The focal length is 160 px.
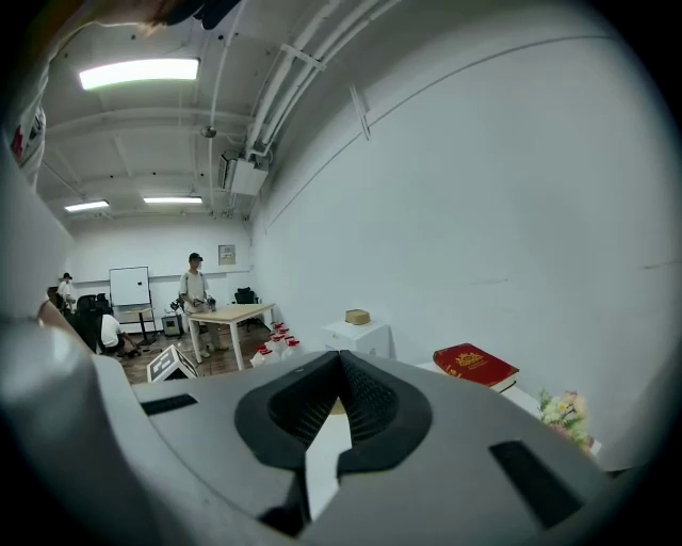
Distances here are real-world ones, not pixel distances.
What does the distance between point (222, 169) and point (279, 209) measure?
122.9 centimetres

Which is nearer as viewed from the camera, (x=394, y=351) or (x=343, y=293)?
(x=394, y=351)

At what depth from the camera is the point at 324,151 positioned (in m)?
1.358

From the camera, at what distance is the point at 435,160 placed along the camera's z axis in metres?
0.634

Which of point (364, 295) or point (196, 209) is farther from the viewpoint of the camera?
point (196, 209)

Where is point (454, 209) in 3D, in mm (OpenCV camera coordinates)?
(516, -277, 607)

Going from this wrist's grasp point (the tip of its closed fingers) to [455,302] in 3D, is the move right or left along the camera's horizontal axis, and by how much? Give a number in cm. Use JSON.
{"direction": "right", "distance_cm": 53.3}

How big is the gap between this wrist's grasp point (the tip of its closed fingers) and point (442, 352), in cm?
66.6

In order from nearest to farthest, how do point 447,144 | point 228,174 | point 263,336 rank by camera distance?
point 447,144
point 228,174
point 263,336

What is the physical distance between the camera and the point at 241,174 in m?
2.180

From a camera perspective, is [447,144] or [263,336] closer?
[447,144]

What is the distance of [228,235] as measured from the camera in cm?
415.4

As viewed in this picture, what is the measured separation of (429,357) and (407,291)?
1.234 ft

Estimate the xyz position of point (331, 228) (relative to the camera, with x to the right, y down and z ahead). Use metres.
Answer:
(-0.063, -0.359, 1.329)

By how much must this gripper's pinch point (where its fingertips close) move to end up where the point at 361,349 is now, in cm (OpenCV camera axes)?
(12.0, 34.1, 65.7)

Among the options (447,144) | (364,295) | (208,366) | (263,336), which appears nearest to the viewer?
(447,144)

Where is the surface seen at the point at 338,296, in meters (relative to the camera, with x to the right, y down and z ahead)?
(-0.009, 0.211, 1.309)

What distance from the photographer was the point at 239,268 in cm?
431.5

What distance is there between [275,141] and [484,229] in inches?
116.95

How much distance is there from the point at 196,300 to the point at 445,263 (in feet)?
10.030

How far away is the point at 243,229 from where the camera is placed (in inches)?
174.87

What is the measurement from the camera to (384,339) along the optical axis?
34.98 inches

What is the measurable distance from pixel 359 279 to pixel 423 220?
56.7 centimetres

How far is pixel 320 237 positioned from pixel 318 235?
0.044 metres

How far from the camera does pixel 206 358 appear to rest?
198.3 cm

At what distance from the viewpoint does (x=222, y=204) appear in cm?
351.5

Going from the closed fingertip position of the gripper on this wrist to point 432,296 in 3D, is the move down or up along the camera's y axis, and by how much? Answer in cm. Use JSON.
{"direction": "down", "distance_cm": 7.3}
